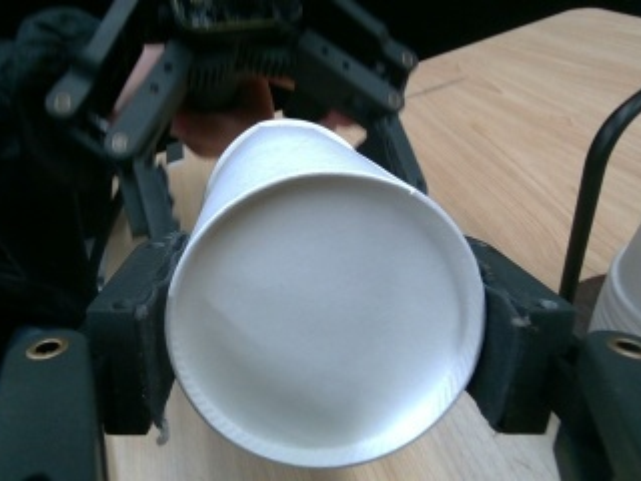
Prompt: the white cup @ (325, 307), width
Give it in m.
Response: 0.056

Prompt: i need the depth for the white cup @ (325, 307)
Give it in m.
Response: 0.079

